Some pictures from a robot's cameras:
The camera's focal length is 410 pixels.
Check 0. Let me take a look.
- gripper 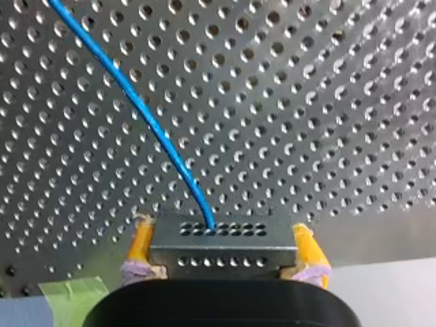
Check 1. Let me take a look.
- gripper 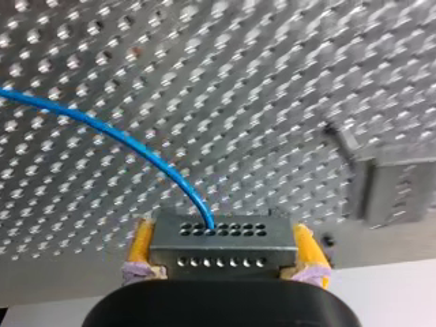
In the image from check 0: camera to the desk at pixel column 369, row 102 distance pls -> 0.285 metres
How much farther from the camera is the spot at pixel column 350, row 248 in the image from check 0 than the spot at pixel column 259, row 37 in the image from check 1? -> 0.089 metres
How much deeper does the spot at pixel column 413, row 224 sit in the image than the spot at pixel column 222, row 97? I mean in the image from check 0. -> 0.048 metres
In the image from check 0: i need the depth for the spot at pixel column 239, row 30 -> 0.265 metres
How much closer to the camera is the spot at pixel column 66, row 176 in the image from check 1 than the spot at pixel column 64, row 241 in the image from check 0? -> 0.057 metres
